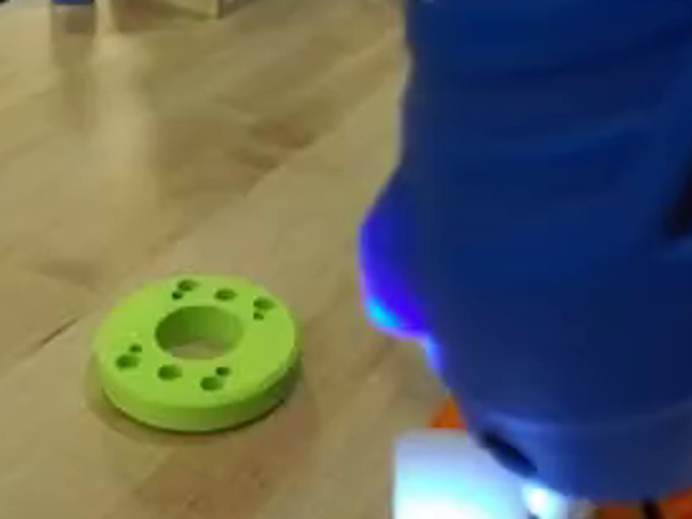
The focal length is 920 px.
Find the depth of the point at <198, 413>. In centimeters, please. Close to 37.8cm.
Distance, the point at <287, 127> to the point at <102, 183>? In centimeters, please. Straight line: 13.2cm.
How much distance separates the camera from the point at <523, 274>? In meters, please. That's 0.097m.
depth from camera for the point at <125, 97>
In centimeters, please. Its depth is about 63.8cm.
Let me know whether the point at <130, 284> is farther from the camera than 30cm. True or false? True
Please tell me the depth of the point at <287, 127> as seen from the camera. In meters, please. It's about 0.616m away.
